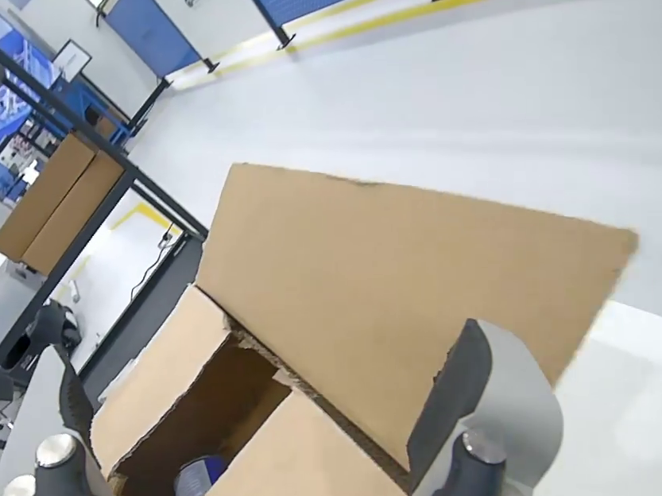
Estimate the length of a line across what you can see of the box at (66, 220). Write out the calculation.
Real size ≈ 29.3 cm
Edges: (33, 268), (111, 159)
Size in the image = sqrt((111 - 33)^2 + (268 - 159)^2) = 134 px
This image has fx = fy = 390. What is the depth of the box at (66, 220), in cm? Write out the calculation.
Depth = focal length * real size / size in the image = 390 * 29.3 / 134 = 85.3 cm
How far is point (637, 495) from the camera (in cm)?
22.7
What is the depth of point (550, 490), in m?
0.257
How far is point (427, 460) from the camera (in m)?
0.085
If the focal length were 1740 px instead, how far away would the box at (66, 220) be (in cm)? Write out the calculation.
Depth = focal length * real size / size in the image = 1740 * 29.3 / 134 = 380.5 cm
